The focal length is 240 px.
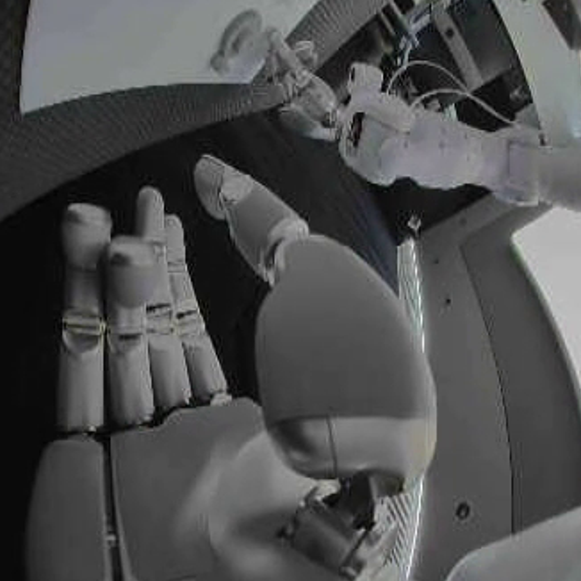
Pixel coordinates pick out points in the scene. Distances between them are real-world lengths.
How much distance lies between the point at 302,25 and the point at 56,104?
1.290 feet

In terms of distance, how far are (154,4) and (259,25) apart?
0.15 m

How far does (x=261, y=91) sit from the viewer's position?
462mm

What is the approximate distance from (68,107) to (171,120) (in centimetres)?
18.4

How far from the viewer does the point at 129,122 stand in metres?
0.20

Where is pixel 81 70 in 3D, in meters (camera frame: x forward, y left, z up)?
(0.095, 0.145, 0.129)

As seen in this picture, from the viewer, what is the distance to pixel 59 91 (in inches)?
3.59

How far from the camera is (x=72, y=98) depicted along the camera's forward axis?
0.349ft

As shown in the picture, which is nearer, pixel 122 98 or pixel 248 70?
pixel 122 98

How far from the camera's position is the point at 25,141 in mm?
92

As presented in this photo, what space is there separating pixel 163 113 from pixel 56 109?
0.16m

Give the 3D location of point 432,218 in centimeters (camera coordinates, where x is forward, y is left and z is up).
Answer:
(261.9, -173.0, 63.7)

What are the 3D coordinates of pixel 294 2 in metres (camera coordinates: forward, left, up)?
(0.233, -0.027, 0.309)

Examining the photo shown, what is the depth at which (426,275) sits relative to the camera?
249.6 centimetres

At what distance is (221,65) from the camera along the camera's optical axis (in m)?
0.23

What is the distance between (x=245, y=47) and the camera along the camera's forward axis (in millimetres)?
219

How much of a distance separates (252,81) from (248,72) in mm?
51

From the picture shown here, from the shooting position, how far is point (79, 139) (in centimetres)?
14.9

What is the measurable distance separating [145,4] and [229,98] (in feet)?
0.98
